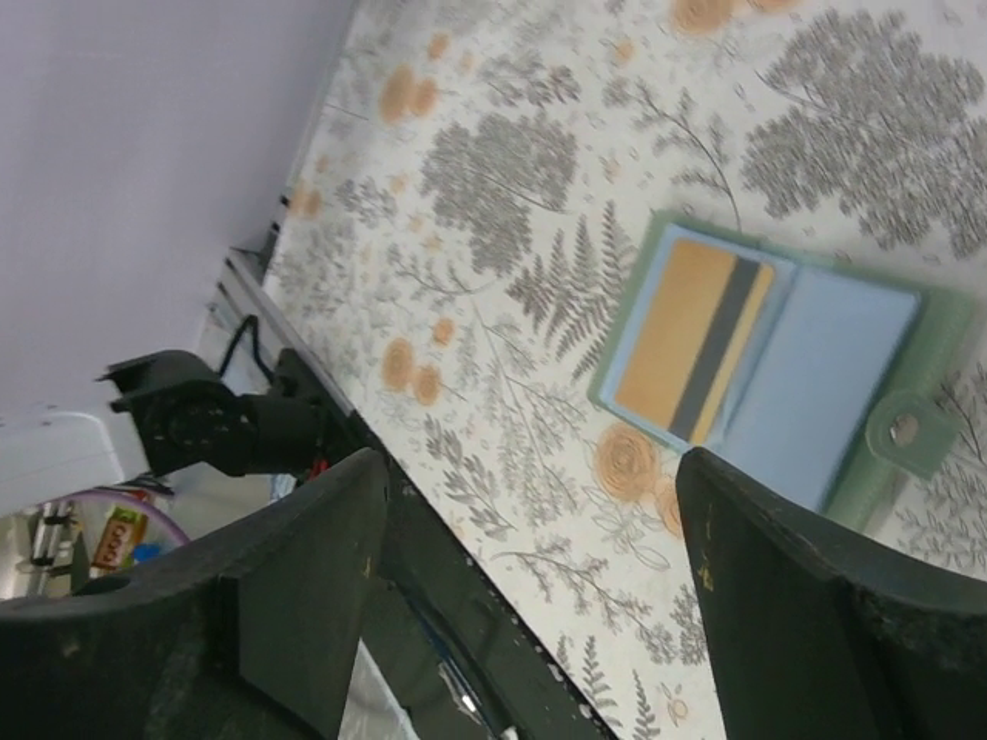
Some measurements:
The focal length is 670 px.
Depth-wise, along the approach, the gold-orange credit card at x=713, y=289 lies in front of the fingers by six inches.
To reach the gold-orange credit card, the hand has to go right.
